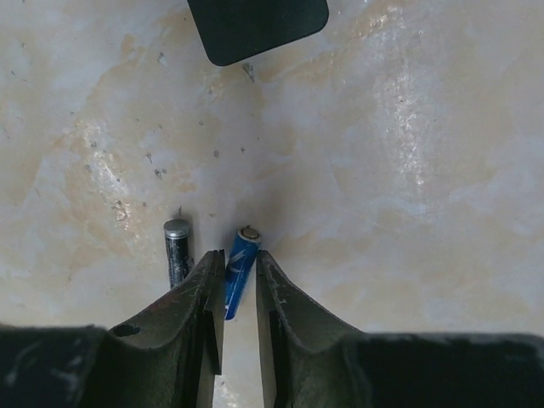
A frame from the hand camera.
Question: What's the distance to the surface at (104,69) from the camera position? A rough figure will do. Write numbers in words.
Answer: Thirteen centimetres

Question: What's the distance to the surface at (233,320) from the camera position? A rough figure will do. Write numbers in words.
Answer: Seventeen centimetres

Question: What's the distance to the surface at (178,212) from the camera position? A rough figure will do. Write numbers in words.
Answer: Fifteen centimetres

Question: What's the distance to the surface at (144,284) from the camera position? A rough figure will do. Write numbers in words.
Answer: Sixteen centimetres

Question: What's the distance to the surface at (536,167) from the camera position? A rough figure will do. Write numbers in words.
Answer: Thirteen centimetres

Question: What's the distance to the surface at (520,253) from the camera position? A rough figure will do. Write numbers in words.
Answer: Fifteen centimetres

